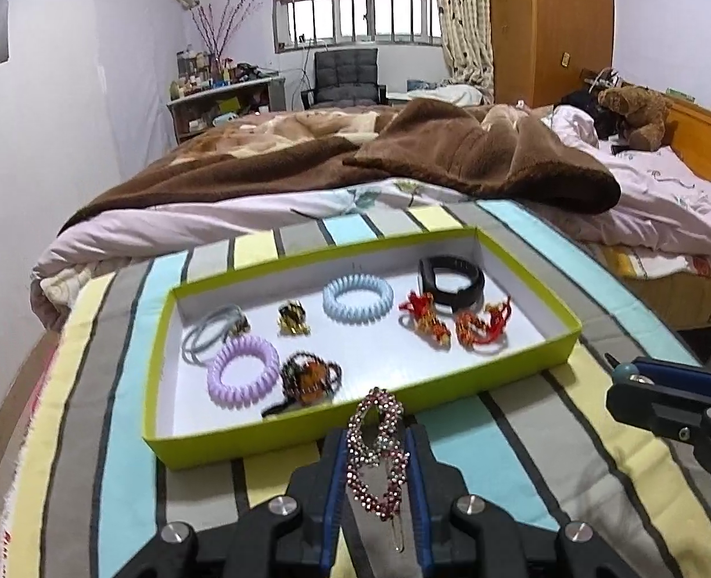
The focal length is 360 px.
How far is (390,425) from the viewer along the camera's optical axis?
12.2 cm

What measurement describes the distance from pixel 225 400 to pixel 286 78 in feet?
8.891

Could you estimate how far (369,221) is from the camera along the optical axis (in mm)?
404

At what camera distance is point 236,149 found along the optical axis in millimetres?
865

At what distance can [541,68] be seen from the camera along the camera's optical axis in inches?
59.49

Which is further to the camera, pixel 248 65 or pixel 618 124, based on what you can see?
pixel 248 65

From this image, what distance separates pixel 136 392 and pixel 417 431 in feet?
0.713

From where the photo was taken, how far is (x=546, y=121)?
979 millimetres

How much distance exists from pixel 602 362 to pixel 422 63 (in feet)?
8.747

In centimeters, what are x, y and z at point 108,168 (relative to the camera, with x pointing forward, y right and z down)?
(142.8, -124.7, -66.4)

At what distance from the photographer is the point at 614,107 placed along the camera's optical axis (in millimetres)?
1033

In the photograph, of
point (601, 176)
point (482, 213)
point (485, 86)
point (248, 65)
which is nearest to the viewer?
point (482, 213)

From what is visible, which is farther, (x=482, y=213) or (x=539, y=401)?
(x=482, y=213)

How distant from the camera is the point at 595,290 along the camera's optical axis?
286 millimetres

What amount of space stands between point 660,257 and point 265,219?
2.634 feet

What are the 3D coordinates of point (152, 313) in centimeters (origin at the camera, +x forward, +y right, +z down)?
(29.5, -18.9, 1.6)

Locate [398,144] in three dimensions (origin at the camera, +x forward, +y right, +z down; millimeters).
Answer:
(709, 86, -307)

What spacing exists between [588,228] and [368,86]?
2.118 metres

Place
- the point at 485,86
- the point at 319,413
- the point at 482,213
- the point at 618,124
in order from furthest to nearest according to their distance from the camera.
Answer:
1. the point at 485,86
2. the point at 618,124
3. the point at 482,213
4. the point at 319,413

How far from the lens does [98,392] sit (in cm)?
22.1

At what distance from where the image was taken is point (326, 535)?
6.5 centimetres

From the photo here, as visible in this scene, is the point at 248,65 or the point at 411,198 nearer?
the point at 411,198

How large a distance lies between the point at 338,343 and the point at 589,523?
198mm
